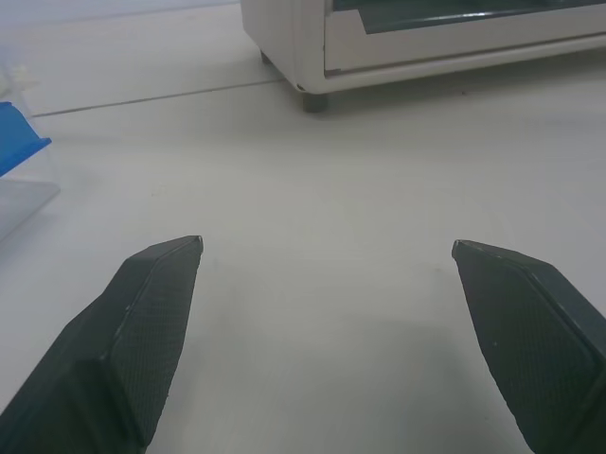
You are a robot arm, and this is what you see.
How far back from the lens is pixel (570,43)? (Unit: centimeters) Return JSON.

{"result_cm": 21.8}

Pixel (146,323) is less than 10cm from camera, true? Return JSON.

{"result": true}

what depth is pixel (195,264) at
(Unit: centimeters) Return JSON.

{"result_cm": 9.4}

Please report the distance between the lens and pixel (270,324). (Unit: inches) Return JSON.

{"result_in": 4.2}

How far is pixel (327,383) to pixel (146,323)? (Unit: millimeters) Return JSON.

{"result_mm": 50}

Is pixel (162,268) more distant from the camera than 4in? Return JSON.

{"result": false}

